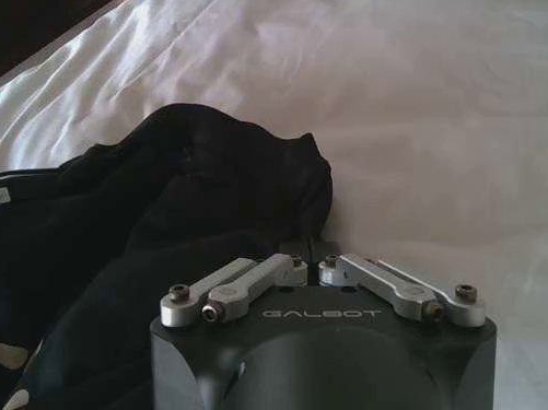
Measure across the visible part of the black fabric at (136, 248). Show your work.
Actual span ≈ 18.8 cm
Endpoints: (14, 345), (277, 138)
Span in pixels = √((277 − 14)² + (345 − 138)²) = 335 px
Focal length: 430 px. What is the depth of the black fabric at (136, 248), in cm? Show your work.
Depth = focal length × actual span / span in pixels = 430 × 18.8 / 335 = 24.1 cm
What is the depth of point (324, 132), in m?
0.306
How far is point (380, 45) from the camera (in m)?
0.353
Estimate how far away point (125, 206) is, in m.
0.274
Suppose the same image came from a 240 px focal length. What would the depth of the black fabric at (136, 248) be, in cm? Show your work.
Depth = focal length × actual span / span in pixels = 240 × 18.8 / 335 = 13.5 cm
